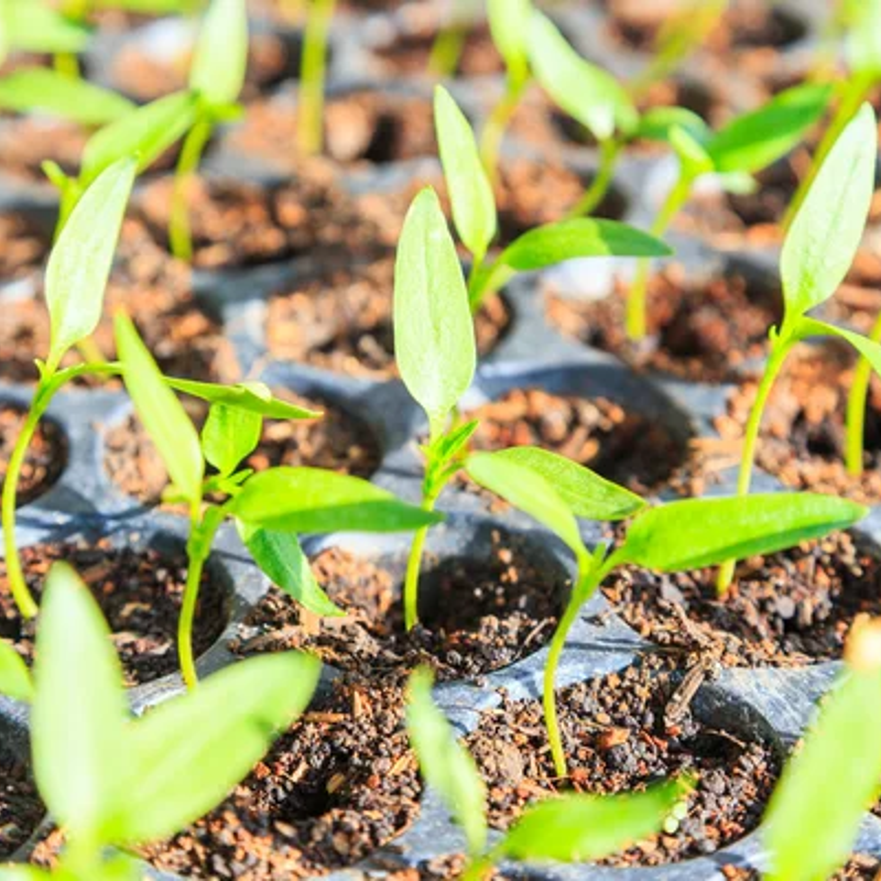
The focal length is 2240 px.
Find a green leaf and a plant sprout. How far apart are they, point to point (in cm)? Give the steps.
Green leaf: at (78, 710), depth ≈ 19.7 cm
Plant sprout: at (820, 280), depth ≈ 25.8 cm
Difference across the image ≈ 8.6 cm
Depth difference = 25.8 − 19.7 = 6.1 cm
Straight-line distance = √(difference across the image² + depth difference²) = √(8.6² + 6.1²) = 10.5 cm
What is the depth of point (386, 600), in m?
0.283
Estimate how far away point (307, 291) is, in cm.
33.9
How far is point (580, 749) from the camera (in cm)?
25.4
